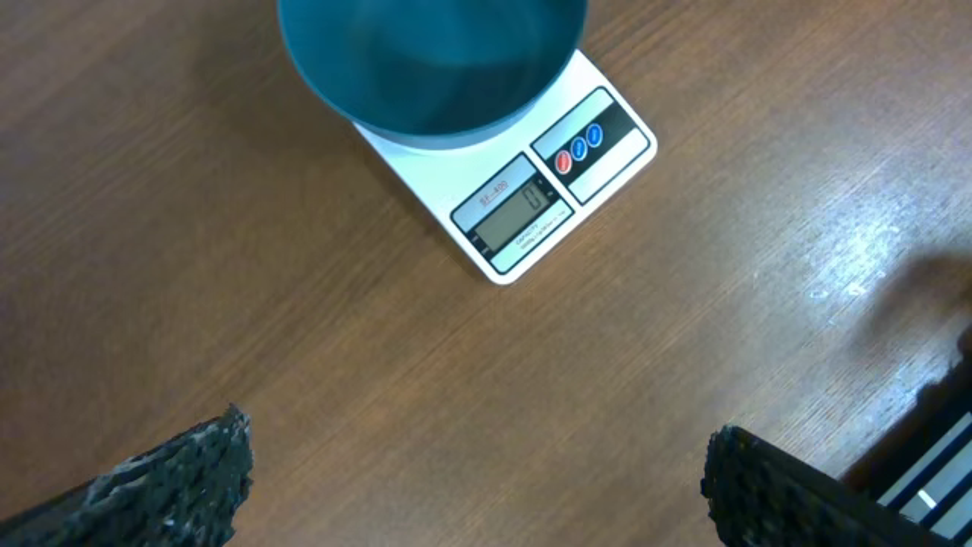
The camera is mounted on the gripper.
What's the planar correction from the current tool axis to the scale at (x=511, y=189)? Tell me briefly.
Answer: Go 0.6 inches right and 0.9 inches down.
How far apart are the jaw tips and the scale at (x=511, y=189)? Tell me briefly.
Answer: My estimate: 10.1 inches.
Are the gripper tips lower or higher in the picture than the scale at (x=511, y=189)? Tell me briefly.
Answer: In the picture, the gripper tips appear lower than the scale at (x=511, y=189).
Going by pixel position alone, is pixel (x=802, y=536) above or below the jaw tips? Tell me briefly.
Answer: Pixel (x=802, y=536) appears below the jaw tips in the shot.
